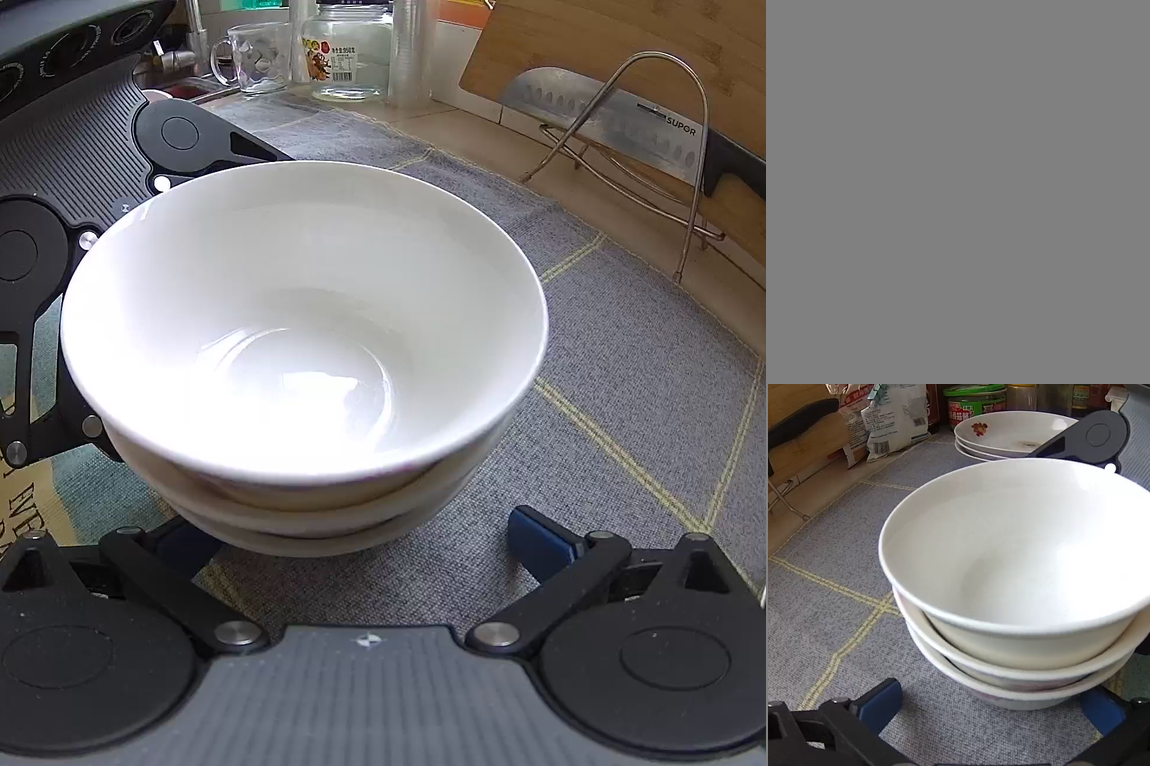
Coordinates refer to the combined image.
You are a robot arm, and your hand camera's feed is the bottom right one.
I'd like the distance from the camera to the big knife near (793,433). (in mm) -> The camera is 267 millimetres from the big knife near (793,433).
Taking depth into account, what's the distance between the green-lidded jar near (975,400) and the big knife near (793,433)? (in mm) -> They're about 277 millimetres apart.
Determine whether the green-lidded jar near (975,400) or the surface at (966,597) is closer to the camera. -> It looks like the surface at (966,597) is nearer.
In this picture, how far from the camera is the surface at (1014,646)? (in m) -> 0.075 metres from the camera.
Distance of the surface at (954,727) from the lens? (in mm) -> 134 millimetres, roughly.
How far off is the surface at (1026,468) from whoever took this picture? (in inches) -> I'd estimate 5.5 inches.
